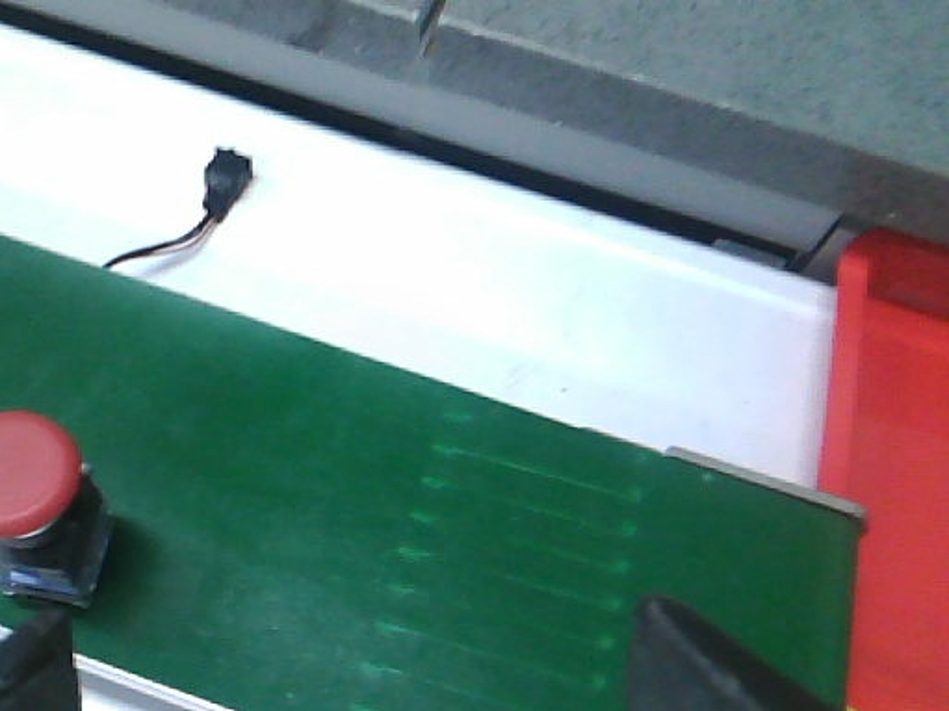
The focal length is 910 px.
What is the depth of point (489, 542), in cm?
33.3
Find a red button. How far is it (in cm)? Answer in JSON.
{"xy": [10, 472], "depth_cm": 26.1}
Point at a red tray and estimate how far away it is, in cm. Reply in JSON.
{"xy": [884, 455], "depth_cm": 43.9}
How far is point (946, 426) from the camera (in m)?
0.449
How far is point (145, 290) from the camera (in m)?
0.370
